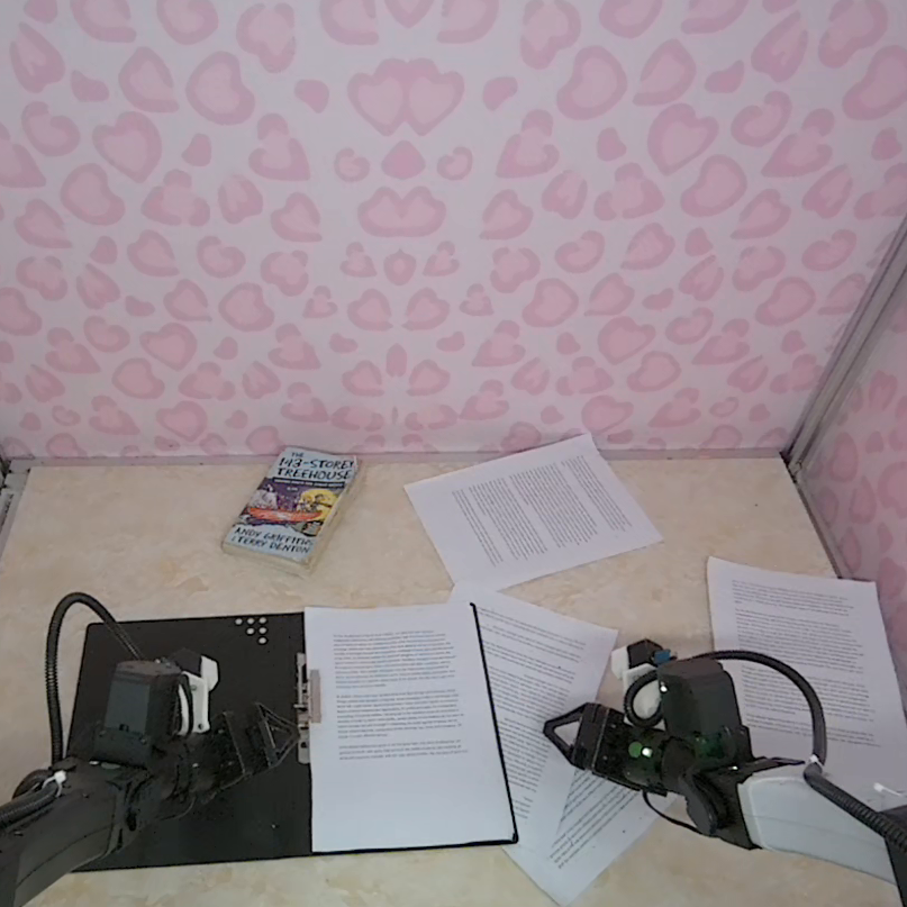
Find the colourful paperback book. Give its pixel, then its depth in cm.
(287, 515), 113.3 cm
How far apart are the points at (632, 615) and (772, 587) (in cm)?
19.7
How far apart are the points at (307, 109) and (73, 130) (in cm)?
25.4
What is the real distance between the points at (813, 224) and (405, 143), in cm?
49.4
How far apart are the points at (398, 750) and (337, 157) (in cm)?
66.5
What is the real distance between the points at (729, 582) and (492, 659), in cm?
33.9
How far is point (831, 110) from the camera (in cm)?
90.3
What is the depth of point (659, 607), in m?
1.072
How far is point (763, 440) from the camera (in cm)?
126.2
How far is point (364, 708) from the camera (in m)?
0.974
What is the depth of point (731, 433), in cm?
125.7
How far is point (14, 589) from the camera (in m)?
1.099
